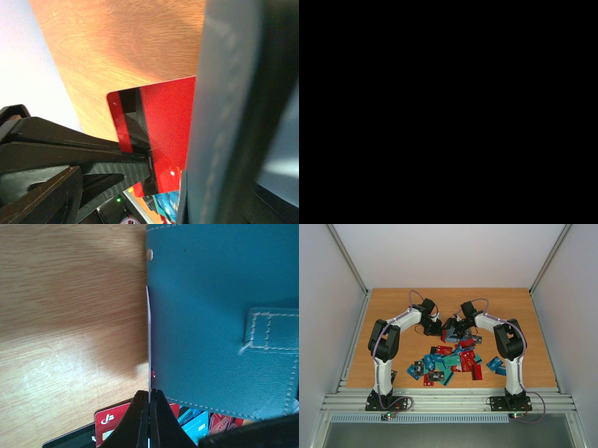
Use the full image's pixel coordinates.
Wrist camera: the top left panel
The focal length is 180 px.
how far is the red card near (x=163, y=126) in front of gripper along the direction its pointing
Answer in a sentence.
The forward offset of the red card near (x=163, y=126) from the gripper's fingertips along the tool axis is 1.6 cm.
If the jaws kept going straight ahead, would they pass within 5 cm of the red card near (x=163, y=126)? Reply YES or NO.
YES
